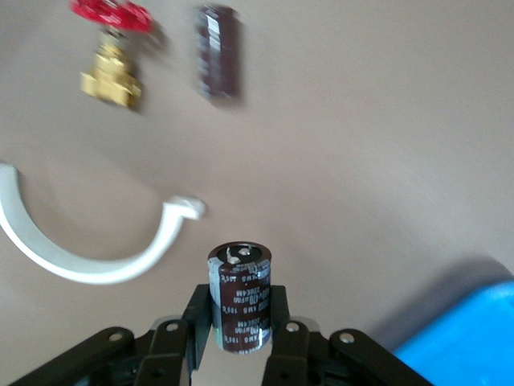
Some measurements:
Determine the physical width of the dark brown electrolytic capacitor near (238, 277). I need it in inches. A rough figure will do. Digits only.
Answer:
1
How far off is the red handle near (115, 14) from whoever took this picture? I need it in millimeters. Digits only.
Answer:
205
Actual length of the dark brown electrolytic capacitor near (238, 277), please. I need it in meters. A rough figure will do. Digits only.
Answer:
0.05
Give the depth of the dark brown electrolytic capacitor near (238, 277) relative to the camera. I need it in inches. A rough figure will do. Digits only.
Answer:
5
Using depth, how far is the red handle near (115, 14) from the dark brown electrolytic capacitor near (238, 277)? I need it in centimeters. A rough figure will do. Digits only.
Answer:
19
